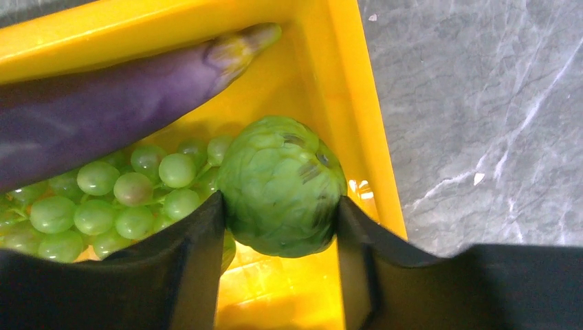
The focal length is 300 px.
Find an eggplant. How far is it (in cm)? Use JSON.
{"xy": [75, 116], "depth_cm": 13.1}
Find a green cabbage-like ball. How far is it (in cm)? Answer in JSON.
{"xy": [280, 177], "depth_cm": 11.4}
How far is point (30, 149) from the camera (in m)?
0.127
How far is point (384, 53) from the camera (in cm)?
18.6
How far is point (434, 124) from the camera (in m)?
0.200
